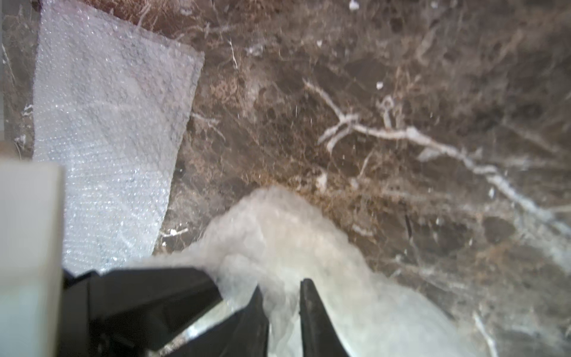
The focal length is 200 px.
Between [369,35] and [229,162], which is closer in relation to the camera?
[369,35]

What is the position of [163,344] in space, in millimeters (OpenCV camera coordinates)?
(-74, 96, 123)

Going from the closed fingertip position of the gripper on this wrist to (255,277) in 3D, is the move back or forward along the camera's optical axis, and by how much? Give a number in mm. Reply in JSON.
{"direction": "forward", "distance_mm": 28}

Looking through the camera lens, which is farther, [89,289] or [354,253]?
[354,253]

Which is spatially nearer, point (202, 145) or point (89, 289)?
point (89, 289)

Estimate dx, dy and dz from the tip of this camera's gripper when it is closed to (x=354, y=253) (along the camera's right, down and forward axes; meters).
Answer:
(0.056, 0.006, 0.065)

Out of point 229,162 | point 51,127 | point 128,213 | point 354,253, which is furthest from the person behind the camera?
point 51,127

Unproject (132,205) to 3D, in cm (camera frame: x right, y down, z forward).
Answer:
(-19.1, 3.3, 25.1)

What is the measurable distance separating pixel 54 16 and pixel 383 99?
0.415 metres

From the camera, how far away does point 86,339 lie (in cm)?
7.4

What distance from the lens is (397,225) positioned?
14.7cm

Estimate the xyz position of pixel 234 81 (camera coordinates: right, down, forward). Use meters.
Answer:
(-0.046, -0.082, 0.183)

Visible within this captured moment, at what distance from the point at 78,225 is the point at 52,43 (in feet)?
0.778

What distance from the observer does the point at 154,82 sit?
214 mm

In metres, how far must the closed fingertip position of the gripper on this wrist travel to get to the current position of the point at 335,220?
0.081

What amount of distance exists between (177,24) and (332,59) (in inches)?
6.40

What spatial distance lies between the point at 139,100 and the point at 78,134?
0.132 m

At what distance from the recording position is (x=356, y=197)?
0.509 feet

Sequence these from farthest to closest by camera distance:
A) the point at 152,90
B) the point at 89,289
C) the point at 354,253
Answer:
the point at 152,90
the point at 354,253
the point at 89,289

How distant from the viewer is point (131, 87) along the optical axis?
22.7 centimetres

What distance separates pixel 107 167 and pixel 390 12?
0.340m

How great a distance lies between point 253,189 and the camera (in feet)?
0.615

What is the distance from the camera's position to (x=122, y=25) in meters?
0.221

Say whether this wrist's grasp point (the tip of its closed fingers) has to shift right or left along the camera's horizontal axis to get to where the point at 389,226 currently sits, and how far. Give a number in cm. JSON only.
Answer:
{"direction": "right", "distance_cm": 7.8}

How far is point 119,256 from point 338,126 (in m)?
0.323

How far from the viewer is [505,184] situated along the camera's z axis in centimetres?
12.3

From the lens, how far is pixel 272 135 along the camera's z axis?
17.5 cm
